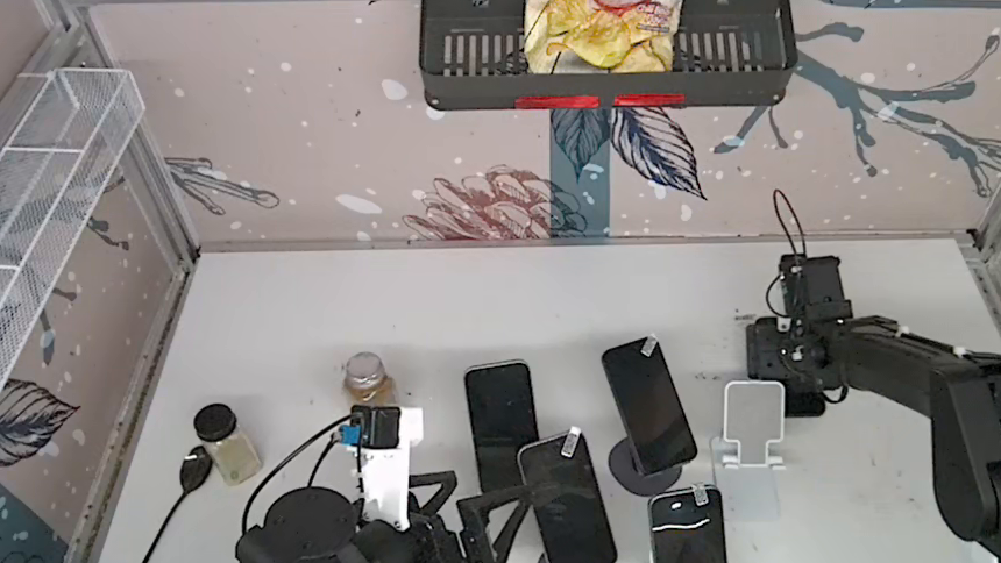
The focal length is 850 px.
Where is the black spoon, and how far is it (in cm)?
(194, 468), 98.8 cm
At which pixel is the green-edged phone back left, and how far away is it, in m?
(503, 413), 0.897 m
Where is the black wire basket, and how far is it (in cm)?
(736, 44), 95.9 cm
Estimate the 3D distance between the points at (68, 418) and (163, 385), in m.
0.124
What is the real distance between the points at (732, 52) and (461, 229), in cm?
48.6
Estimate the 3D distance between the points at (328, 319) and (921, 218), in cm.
86.7
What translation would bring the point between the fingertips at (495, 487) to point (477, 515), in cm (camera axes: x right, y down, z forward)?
-0.7, -0.1, -10.1
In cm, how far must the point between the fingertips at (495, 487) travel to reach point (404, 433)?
11.4
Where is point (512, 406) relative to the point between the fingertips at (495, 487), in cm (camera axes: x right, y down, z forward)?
0.8, -4.9, 18.3
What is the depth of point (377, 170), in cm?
118.9
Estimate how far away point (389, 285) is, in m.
1.231
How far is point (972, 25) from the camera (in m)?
1.026
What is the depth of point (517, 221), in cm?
126.3
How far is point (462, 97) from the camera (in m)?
0.934
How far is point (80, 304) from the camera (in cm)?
102.1
